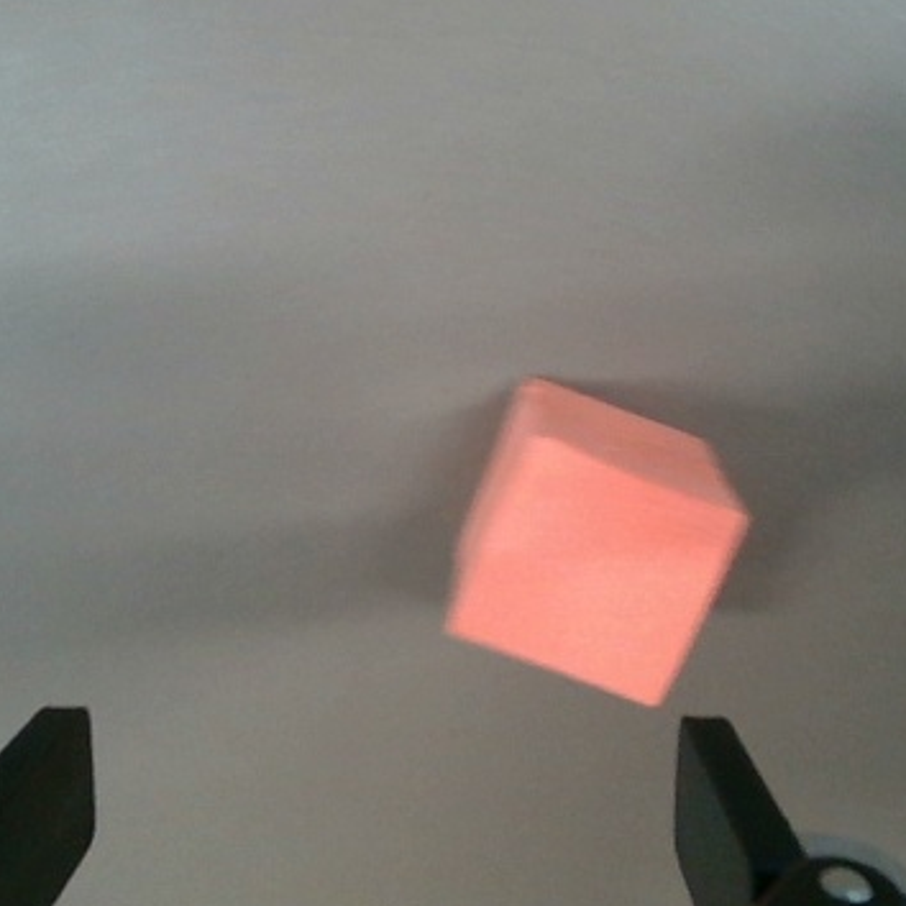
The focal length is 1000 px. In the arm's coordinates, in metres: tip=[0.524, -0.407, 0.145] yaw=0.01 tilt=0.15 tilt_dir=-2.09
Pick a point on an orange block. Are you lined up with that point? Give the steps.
Orange block: at (607, 525)
Where the gripper would land: (454, 484)
Error right in the image ~ 0.044 m
Error up in the image ~ 0.009 m (as if seen from straight overhead; perspective puts the point's pixel below the landing spot)
Image right, in the arm's axes = (cos(yaw), sin(yaw)) = (cos(0.01), sin(0.01)) = (1.000, 0.010)
Image up, in the arm's axes = (-sin(yaw), cos(yaw)) = (-0.010, 1.000)
Move = error right * image right + error up * image up = 0.044 * (1.000, 0.010) + 0.009 * (-0.010, 1.000) = (0.044, 0.009) m
Goal = tip + move = (0.524, -0.407) + (0.044, 0.009) = (0.568, -0.398) m
Distance to move = sqrt(0.044**2 + 0.009**2) = 0.045 m
Lined up (within 0.02 m)? 0.045 >= 0.02, so no
